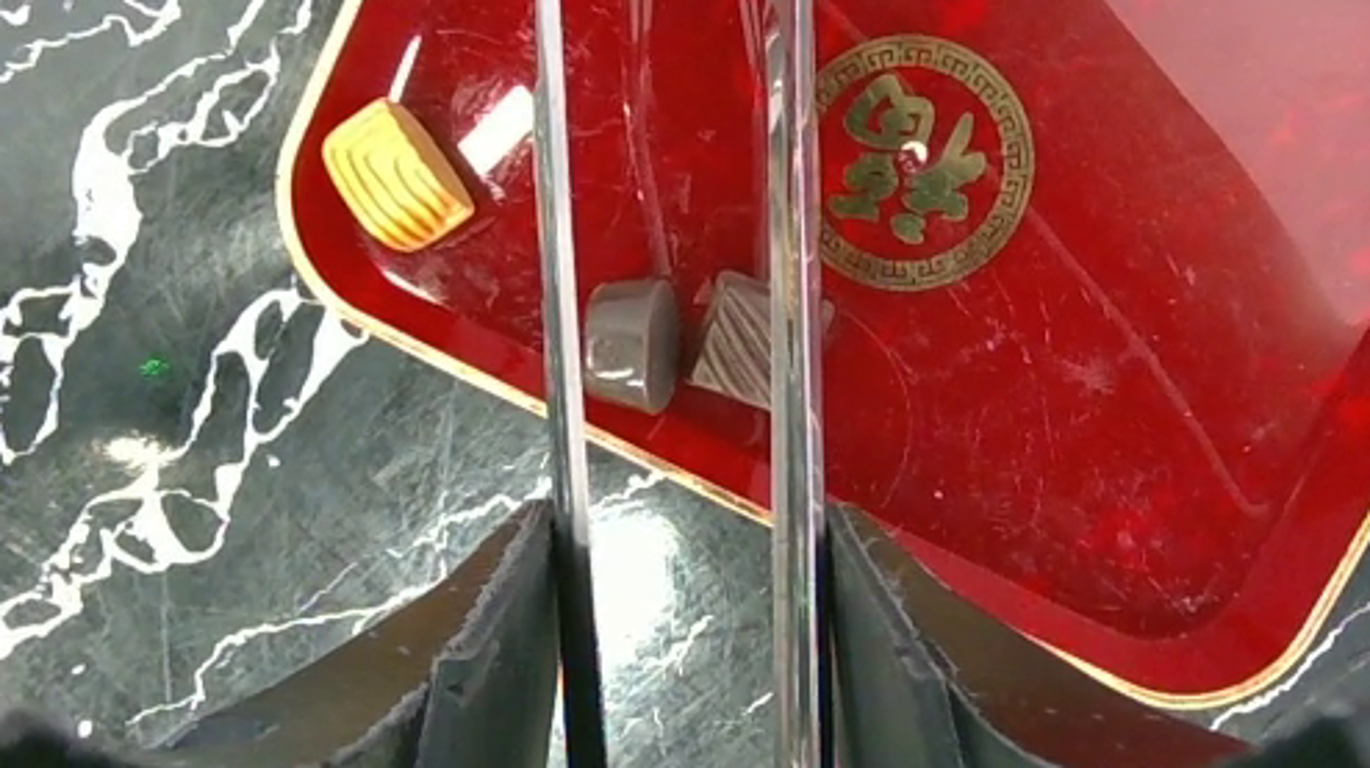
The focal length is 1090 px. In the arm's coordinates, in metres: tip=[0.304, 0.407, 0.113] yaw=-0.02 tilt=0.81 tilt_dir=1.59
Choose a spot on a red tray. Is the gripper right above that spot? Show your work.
Red tray: pixel (1138, 395)
Where the gripper would land: (707, 451)
Error right in the image ~ 0.096 m
Error up in the image ~ 0.011 m
Image right, in the arm's axes = (cos(yaw), sin(yaw)) = (cos(-0.02), sin(-0.02)) = (1.000, -0.020)
Image up, in the arm's axes = (-sin(yaw), cos(yaw)) = (0.020, 1.000)
Move = error right * image right + error up * image up = 0.096 * (1.000, -0.020) + 0.011 * (0.020, 1.000) = (0.096, 0.009) m
Target = tip + move = (0.304, 0.407) + (0.096, 0.009) = (0.400, 0.416) m
Length of the move = sqrt(0.096**2 + 0.009**2) = 0.096 m
Lined up (within 0.02 m)? 0.096 >= 0.02, so no
